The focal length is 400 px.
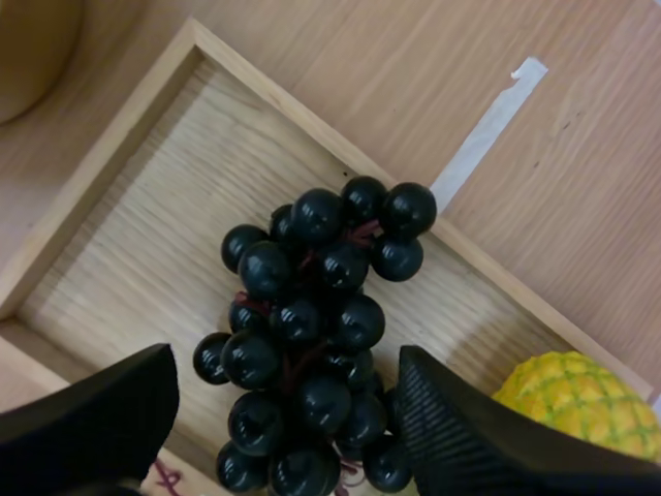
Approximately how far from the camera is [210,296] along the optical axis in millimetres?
183

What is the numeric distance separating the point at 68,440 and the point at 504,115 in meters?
0.201

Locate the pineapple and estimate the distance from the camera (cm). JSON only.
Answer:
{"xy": [579, 403], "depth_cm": 14.2}

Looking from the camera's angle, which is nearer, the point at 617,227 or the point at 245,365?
the point at 245,365

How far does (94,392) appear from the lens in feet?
0.266

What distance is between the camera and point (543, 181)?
7.59 inches

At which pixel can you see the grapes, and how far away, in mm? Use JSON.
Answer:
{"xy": [310, 299], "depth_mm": 144}

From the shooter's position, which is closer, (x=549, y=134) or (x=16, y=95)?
(x=16, y=95)

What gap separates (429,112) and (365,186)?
65mm

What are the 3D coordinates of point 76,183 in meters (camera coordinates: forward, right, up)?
(0.162, -0.105, 0.028)

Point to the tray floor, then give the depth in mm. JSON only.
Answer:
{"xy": [155, 238], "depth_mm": 180}

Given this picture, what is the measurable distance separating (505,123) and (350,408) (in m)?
0.148

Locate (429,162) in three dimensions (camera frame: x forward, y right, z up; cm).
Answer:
(19.0, 4.6, 4.2)

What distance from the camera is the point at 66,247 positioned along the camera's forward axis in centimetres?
17.8

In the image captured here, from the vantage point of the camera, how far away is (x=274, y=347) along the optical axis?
0.139 m

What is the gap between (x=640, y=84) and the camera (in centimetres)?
19.1

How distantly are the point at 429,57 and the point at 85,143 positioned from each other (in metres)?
0.165

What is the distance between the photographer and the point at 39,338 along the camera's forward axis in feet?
0.585

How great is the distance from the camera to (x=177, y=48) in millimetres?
160

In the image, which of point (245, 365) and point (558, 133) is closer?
point (245, 365)
